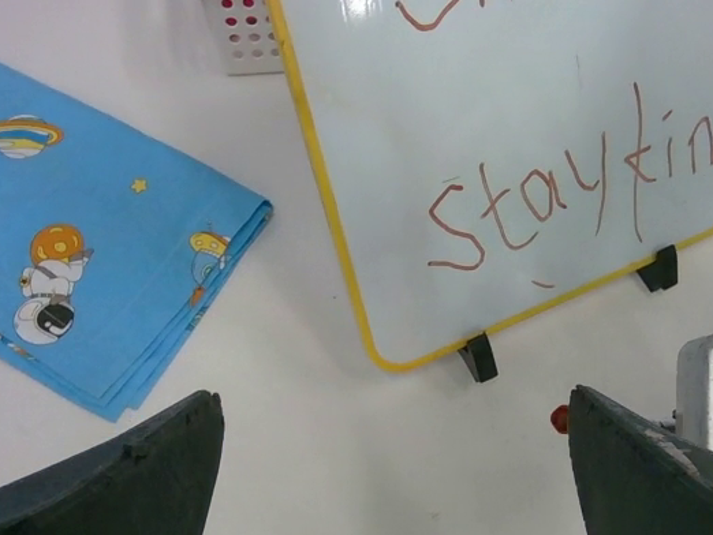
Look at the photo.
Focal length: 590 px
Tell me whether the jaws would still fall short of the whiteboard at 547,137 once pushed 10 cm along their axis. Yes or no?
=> yes
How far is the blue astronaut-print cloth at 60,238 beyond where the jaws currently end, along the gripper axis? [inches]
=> 8.9 in
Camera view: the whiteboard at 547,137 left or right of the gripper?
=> right
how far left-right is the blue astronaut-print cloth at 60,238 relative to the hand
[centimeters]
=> left: 23.1 cm
